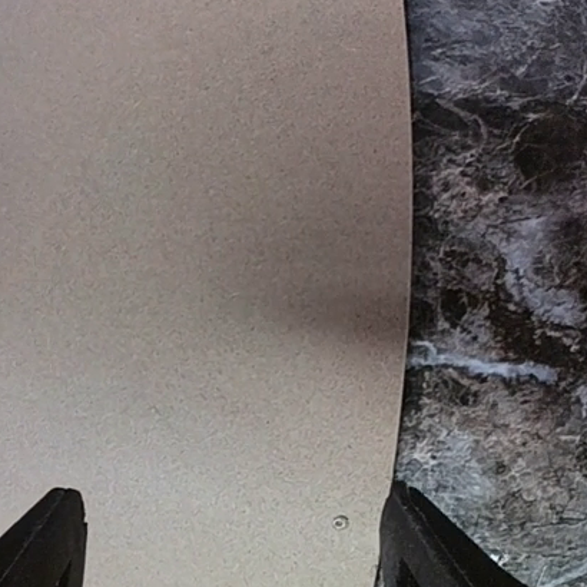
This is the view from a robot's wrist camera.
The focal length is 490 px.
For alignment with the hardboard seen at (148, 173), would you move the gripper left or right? left
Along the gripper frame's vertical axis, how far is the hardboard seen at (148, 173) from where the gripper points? 4.5 cm up
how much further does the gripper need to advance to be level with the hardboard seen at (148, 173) around 9.9 cm
